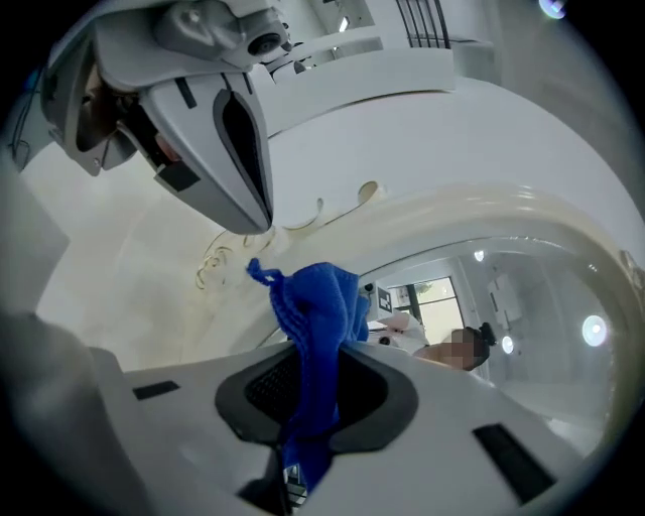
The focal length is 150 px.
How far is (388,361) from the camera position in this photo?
6.3 cm

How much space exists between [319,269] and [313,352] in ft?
0.158

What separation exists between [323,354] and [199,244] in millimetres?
295

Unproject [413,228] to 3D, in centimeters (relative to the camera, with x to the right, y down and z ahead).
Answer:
(7.2, -2.6, 11.0)

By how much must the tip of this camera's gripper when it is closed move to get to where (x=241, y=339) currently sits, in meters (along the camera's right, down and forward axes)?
(-0.073, 0.023, 0.021)

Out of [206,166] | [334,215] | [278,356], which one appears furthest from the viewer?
[334,215]

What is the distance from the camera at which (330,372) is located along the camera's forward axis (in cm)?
7.4

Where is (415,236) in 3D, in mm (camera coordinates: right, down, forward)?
(74, -20, 111)

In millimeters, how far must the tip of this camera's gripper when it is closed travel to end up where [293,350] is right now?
25

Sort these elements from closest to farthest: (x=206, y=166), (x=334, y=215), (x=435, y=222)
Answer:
(x=206, y=166)
(x=435, y=222)
(x=334, y=215)

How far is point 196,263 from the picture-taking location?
0.224 m

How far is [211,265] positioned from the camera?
19.3 centimetres

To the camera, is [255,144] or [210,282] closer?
[255,144]

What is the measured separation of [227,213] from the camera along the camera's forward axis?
0.070 m

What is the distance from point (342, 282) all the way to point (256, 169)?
3.66 inches

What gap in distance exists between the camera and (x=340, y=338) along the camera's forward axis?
8.3 centimetres

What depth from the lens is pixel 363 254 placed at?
0.398ft

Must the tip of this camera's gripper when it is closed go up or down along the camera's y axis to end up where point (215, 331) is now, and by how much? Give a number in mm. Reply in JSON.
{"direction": "down", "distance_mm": 24}

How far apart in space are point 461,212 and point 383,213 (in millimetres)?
68

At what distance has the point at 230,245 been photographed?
0.678 feet

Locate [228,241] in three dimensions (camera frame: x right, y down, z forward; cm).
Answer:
(-15.1, -3.1, 21.6)

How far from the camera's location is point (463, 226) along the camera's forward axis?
100 millimetres

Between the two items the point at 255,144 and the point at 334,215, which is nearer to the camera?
the point at 255,144

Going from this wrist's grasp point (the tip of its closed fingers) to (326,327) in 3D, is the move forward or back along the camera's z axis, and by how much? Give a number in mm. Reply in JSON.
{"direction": "back", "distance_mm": 25}

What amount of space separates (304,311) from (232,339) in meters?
0.100

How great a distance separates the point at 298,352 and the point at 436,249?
143 mm

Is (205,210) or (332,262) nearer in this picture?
(205,210)
